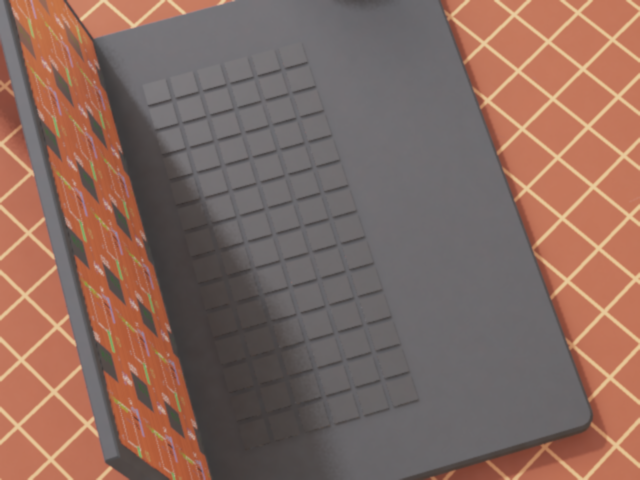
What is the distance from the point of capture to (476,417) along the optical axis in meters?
1.012

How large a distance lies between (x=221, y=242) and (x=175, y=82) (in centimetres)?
12.1

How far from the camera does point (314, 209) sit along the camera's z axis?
106.7 centimetres

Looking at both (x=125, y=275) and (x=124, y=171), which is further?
(x=124, y=171)

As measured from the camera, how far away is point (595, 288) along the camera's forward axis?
41.50 inches

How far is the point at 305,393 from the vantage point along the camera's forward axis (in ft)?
3.346

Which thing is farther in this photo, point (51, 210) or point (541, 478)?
point (541, 478)

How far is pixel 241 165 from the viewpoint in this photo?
1081mm

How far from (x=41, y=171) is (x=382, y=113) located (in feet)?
1.021

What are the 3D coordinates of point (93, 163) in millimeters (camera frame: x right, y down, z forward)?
(-133, -45, 970)

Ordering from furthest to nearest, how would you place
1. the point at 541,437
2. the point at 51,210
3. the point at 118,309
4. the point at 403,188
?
1. the point at 403,188
2. the point at 541,437
3. the point at 118,309
4. the point at 51,210

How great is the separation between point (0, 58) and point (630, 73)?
1.411 ft

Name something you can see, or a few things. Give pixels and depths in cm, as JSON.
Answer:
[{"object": "laptop", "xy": [287, 243], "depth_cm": 105.9}]

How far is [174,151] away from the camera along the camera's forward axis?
3.567 ft

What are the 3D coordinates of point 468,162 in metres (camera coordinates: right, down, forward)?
(0.097, -0.051, 1.078)

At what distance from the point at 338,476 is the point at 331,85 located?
0.267 m

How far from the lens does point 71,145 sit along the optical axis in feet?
3.036

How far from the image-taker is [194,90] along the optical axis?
110.3cm
